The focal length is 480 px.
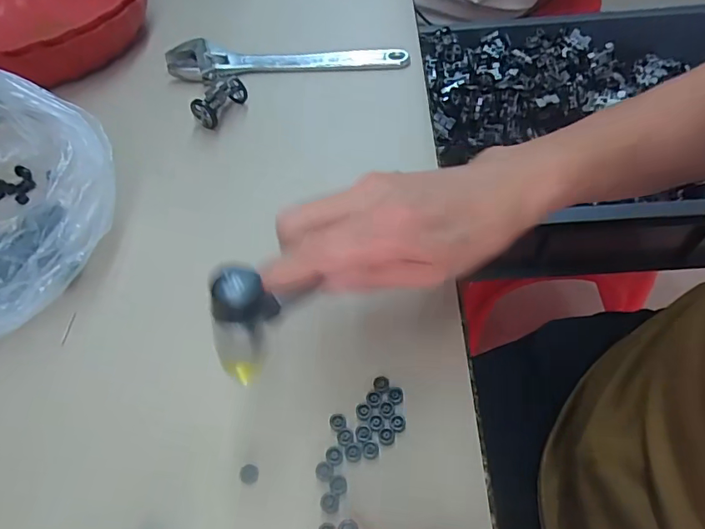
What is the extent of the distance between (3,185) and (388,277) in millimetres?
361

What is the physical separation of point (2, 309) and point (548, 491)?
376mm

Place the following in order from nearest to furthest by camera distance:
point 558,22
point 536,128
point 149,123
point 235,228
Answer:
point 235,228, point 149,123, point 536,128, point 558,22

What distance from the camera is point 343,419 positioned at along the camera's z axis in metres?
0.270

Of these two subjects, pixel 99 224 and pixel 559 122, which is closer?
pixel 99 224

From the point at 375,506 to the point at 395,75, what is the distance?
0.392 metres

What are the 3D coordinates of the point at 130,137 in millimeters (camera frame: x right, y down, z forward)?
(-236, -136, 514)

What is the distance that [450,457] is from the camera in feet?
0.845

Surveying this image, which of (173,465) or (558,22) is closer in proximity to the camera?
(173,465)

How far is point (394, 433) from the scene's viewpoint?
264 millimetres

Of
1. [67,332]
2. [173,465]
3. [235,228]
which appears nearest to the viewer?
[173,465]

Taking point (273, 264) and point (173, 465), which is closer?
point (273, 264)

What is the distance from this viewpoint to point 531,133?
1.933ft

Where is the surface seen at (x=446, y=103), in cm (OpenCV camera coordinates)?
(12.2, -20.7, 61.5)

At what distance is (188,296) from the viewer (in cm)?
35.4

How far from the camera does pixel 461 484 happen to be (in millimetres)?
250

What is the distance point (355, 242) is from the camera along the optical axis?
22.5cm

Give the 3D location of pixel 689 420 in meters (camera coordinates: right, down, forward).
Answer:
(0.169, 0.078, 0.236)

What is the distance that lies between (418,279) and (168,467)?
0.175 metres

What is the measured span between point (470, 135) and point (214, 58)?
0.310m

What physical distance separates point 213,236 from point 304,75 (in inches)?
7.72

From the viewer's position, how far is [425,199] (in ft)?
0.753

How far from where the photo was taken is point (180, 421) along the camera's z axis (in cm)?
28.6
